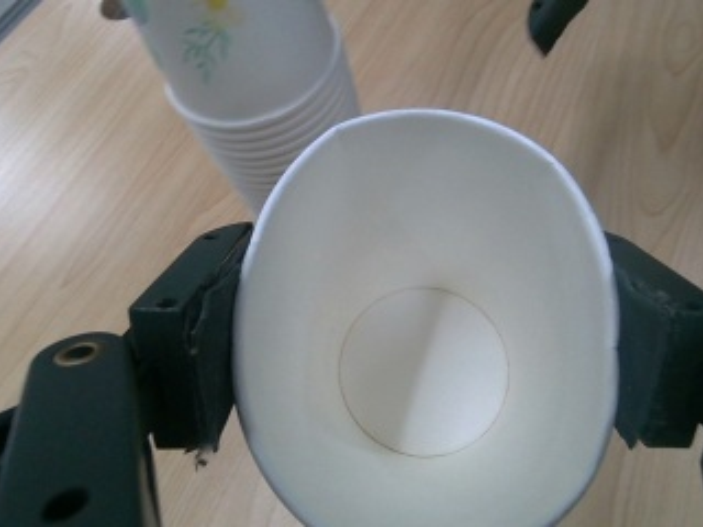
Q: What's farther from the viewpoint: the surface at 405,23 or the surface at 666,451?
A: the surface at 405,23
Q: Tell me how far it is between the surface at 534,102 and the surface at 236,104. Answer in cm. Roughly is fine.
A: 19 cm
Q: So how far away from us is the surface at 183,383 in this picture? Answer in cm. Roughly is fine.
A: 7 cm
Q: does the surface at 534,102 sit further than 17 cm away from the lens
A: yes
